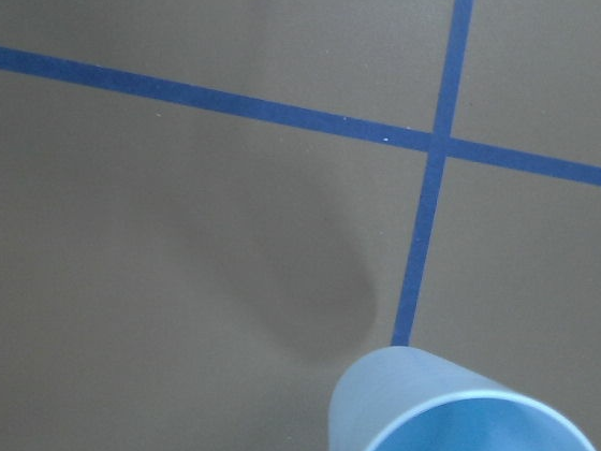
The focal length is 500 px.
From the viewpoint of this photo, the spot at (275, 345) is 25.0 cm away.
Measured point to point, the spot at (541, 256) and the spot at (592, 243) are 3.1 cm apart.
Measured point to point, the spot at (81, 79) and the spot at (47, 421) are 16.2 cm apart.
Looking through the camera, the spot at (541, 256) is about 26.5 cm away.
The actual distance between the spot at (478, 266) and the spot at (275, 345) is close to 11.3 cm.
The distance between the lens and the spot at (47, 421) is 23.9 cm.
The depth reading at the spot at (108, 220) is 23.4 cm.
